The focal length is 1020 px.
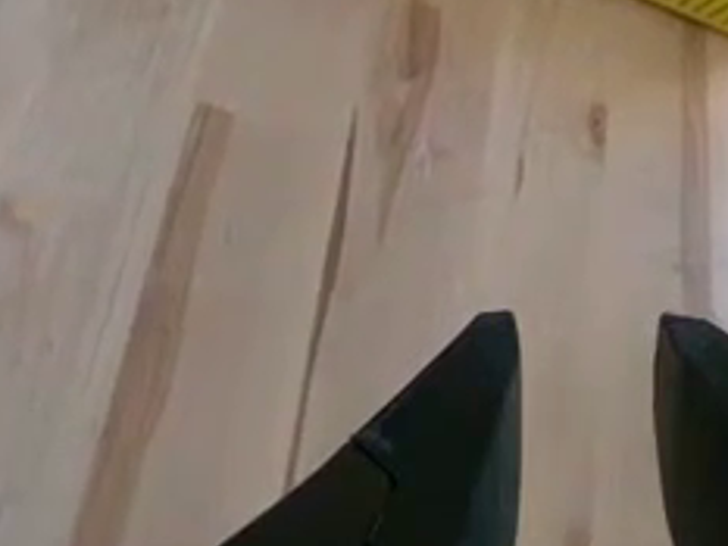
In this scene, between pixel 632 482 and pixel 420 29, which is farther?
pixel 420 29

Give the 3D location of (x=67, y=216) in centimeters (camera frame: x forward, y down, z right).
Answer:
(25.7, -1.4, -7.0)

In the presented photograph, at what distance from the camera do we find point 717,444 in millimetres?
82

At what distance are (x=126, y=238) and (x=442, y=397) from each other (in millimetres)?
189

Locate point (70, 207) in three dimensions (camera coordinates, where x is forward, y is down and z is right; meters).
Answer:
(0.258, -0.016, -0.070)

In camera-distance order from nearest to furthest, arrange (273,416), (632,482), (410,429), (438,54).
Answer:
(410,429) → (273,416) → (632,482) → (438,54)

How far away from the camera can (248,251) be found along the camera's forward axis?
10.68 inches

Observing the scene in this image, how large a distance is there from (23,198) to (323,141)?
0.081 metres

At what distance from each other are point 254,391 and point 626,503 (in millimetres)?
111

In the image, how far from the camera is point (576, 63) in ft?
1.120

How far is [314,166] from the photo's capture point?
0.288 m

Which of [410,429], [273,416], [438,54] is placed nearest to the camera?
[410,429]

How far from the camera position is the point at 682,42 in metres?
0.367

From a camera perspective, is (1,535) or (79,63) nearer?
(1,535)

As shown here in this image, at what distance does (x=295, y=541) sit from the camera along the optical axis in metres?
0.063

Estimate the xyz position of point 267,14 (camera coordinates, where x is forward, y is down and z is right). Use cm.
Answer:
(30.0, -7.6, -2.8)

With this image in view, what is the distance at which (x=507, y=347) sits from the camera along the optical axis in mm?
96

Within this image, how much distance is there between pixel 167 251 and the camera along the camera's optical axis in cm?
26.3

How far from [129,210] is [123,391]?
46 millimetres

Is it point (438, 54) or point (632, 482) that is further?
point (438, 54)

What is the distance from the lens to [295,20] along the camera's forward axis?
303mm

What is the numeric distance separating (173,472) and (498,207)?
0.404 feet

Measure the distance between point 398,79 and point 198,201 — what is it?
0.252ft
